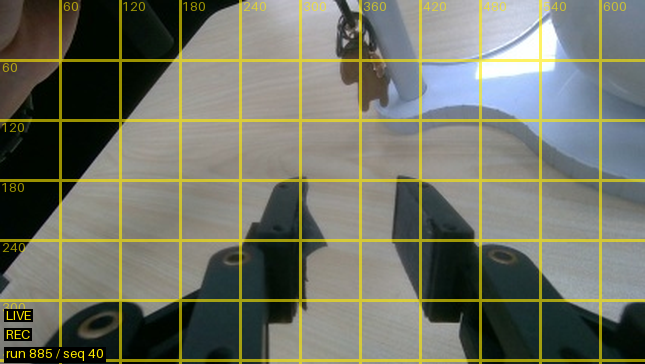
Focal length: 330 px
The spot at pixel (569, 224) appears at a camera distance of 0.155 m.
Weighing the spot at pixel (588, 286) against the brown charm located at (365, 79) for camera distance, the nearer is the spot at pixel (588, 286).
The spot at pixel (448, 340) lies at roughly 0.153 m from the camera.
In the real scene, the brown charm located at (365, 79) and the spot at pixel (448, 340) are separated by 0.150 m, point to point.
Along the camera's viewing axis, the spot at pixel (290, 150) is 0.285 m out.
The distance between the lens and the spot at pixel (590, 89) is 0.169 m.
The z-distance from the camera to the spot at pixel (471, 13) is 0.273 m.
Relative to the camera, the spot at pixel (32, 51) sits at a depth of 0.177 m.
